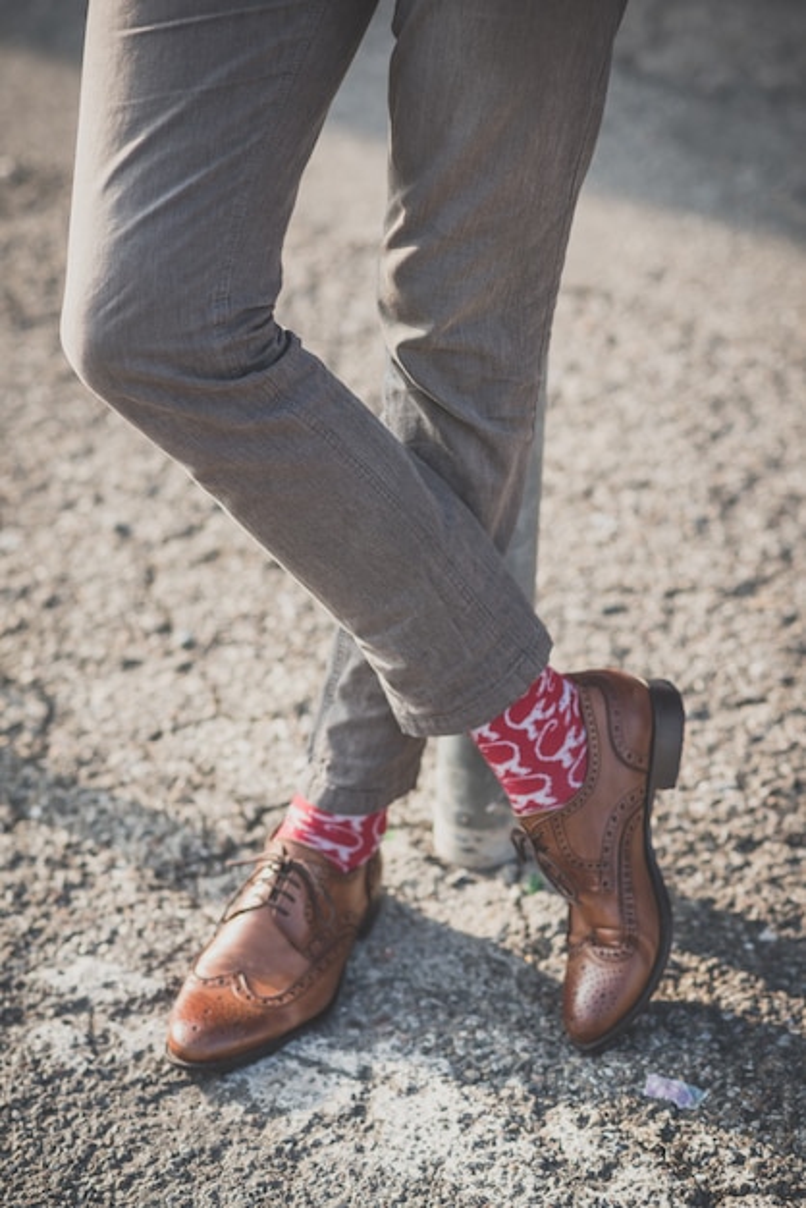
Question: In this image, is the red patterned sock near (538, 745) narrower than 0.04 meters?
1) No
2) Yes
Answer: 1) No

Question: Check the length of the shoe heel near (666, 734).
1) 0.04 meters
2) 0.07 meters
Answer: 2) 0.07 meters

